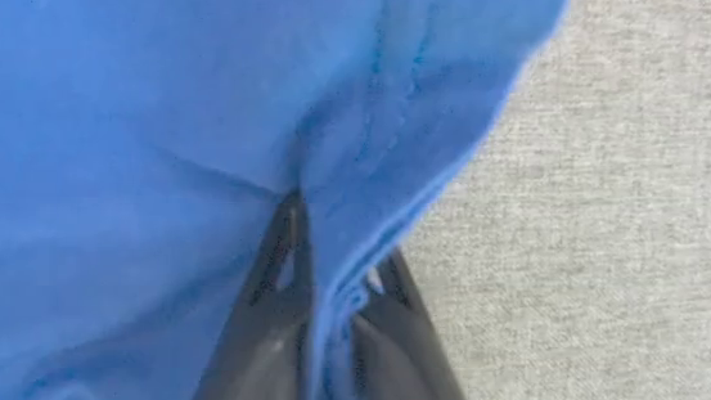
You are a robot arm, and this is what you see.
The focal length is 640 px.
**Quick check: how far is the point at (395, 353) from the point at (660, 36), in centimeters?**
8.8 centimeters

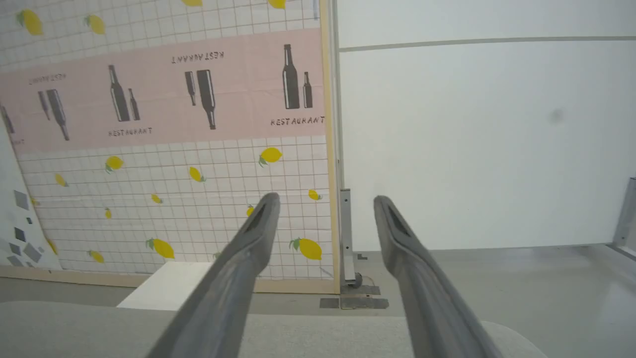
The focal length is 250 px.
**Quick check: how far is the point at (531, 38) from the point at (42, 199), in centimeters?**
197.6 centimeters

